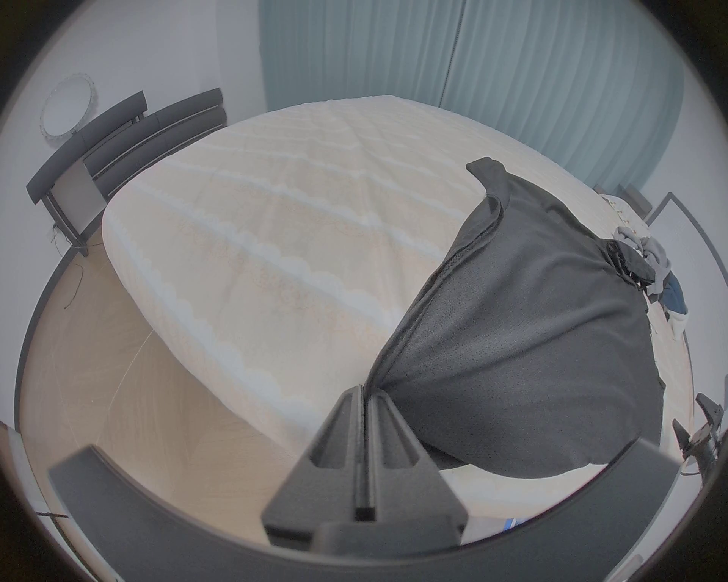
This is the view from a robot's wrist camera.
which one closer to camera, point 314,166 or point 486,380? Point 486,380.
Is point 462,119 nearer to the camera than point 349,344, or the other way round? Point 349,344.
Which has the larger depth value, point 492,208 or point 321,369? Point 492,208.
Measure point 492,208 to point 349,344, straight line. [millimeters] Approximately 215 millimeters.
